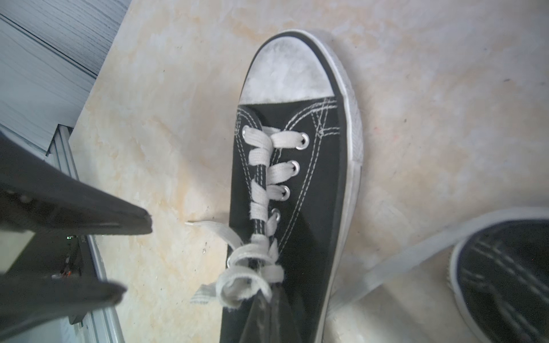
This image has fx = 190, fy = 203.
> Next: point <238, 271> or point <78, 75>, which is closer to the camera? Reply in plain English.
Point <238, 271> is in front.
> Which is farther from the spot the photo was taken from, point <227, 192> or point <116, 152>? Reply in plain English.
Point <116, 152> is further away.
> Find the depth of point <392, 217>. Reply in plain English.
It's 11.4 cm away.
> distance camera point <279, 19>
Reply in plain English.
The camera is 17.7 cm from point <279, 19>.
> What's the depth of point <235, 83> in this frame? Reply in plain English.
Approximately 19.5 cm.
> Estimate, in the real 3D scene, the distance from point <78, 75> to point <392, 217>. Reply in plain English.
Around 61.3 cm.
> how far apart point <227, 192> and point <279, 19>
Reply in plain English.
Straight line: 15.7 cm.
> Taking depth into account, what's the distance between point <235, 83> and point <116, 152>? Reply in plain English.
23.7 cm or so.
